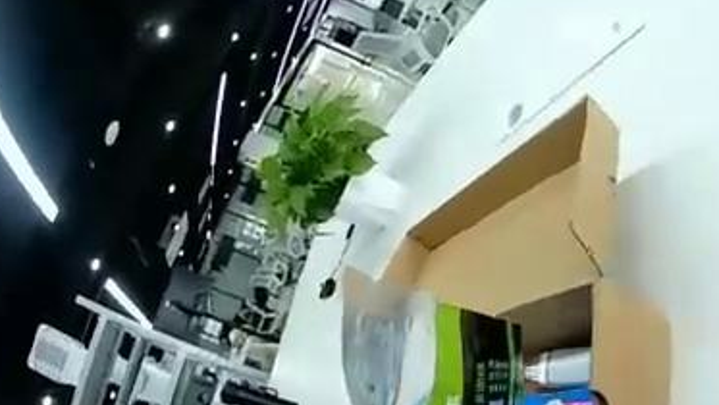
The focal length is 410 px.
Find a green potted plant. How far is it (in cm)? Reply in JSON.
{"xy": [322, 153], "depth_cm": 84.0}
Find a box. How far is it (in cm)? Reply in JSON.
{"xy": [519, 245], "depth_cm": 31.5}
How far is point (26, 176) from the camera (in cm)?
170.3
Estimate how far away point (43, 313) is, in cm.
253.7
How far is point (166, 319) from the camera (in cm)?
261.7
